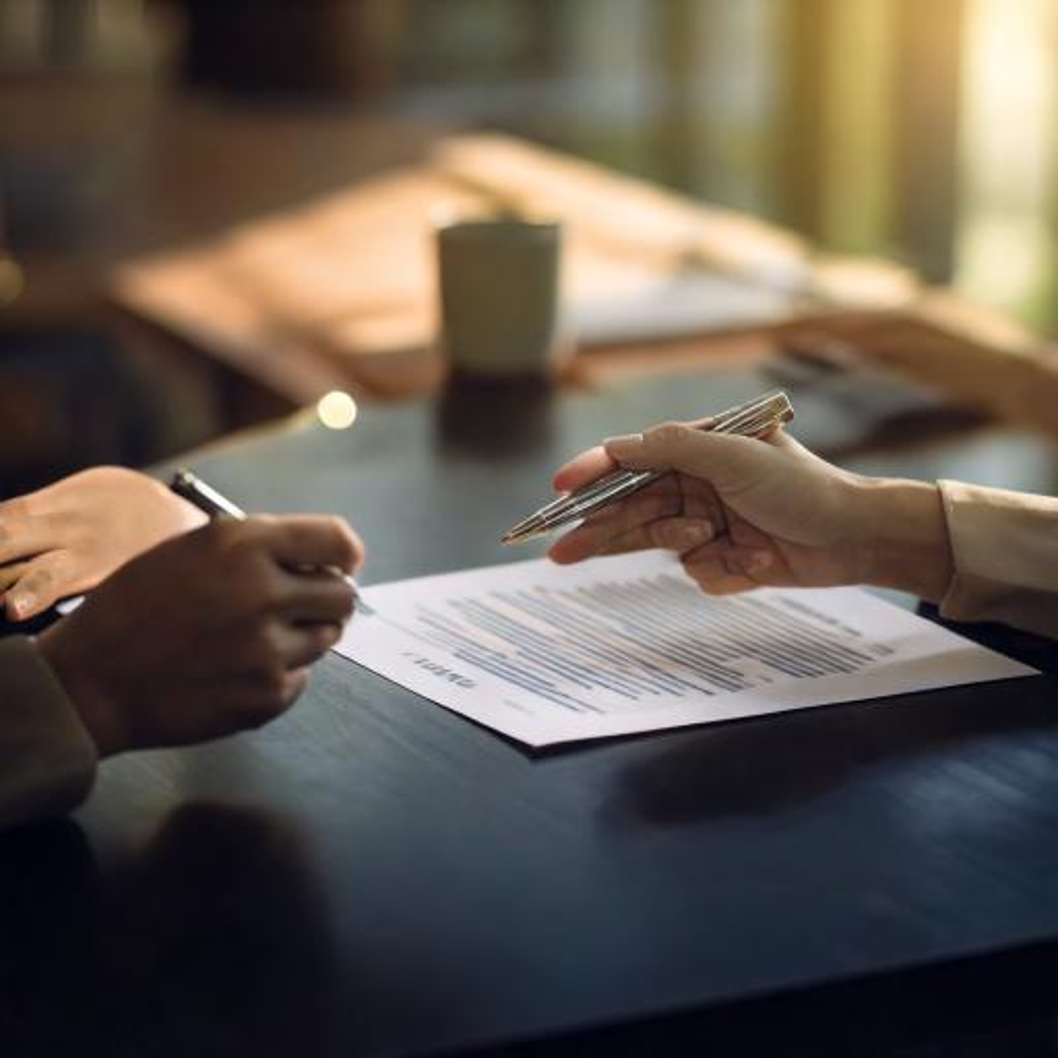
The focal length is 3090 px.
> Camera distance of the white document in cm?
Depth: 140cm.
> For my depth test, please say which of point (391, 507) and the silver pen seen at (635, 480) is the farther object.
That's point (391, 507).
> From this vantage point, how far off is the black pen seen at (232, 511) in cm?
Depth: 132cm.
> Judging from the image, how far is the white document seen at (647, 645) from the black pen seen at (232, 511) in cm?
The distance is about 21cm.
> Work out how far point (455, 722) is from the camera's viewpoint. (Unit: cm)
Roughly 132cm.
> Report the depth value at point (833, 755). (Unit: cm)
129cm or so.
> Distance of point (292, 730) from the lens in cm?
I'd say 132cm.
> Estimate, in the real 3D scene, the distance from the silver pen seen at (635, 480) to point (455, 722). (Unit: cm)
About 17cm, straight-line.
